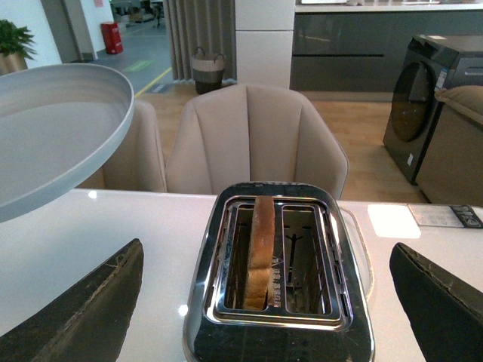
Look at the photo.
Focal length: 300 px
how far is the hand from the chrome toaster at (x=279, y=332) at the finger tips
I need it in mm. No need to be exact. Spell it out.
one hundred fifty-eight millimetres
